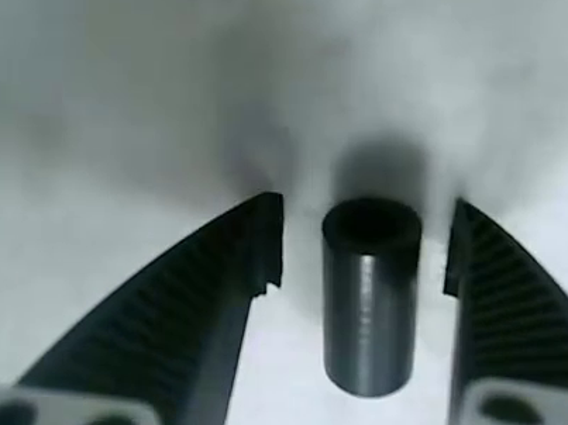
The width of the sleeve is 1.9 cm.
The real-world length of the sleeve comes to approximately 4.3 cm.
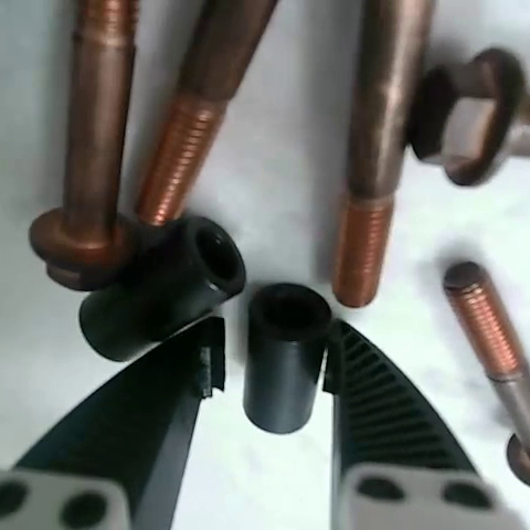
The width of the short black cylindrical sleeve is 1.7 cm.
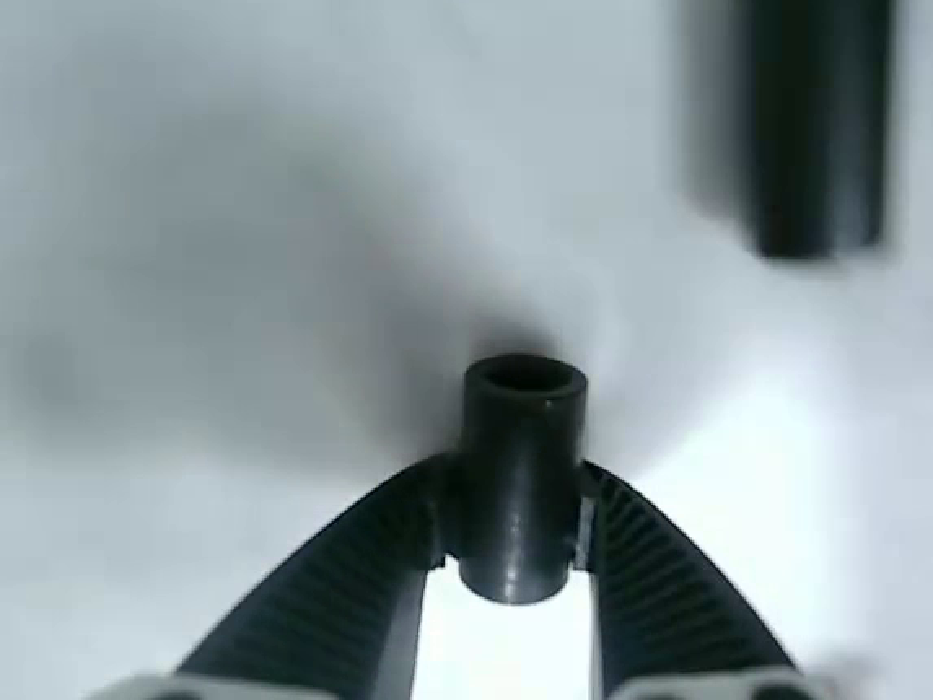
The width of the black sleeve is 2.0 cm.
